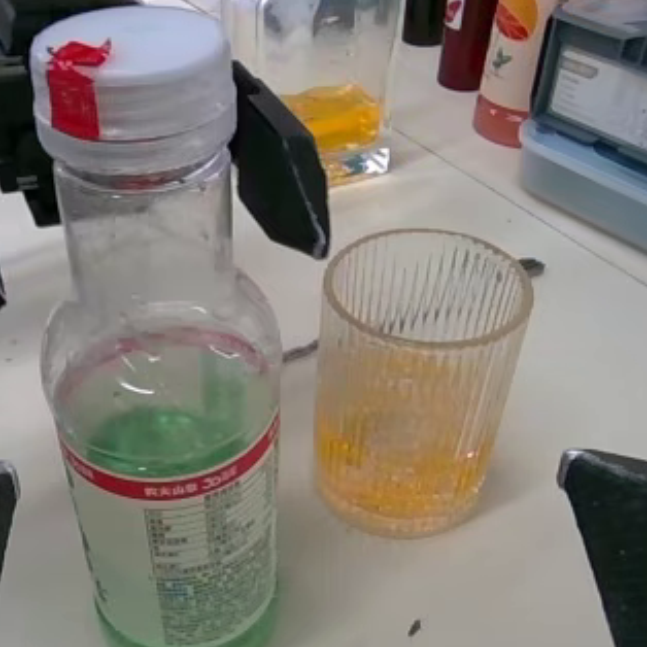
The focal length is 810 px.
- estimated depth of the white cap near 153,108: 5.7 in.
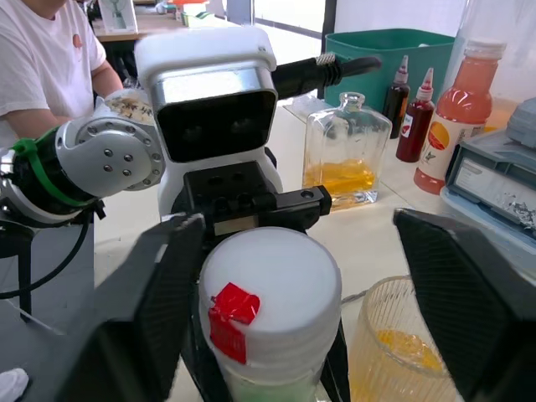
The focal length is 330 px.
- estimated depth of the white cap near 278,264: 3.7 in.
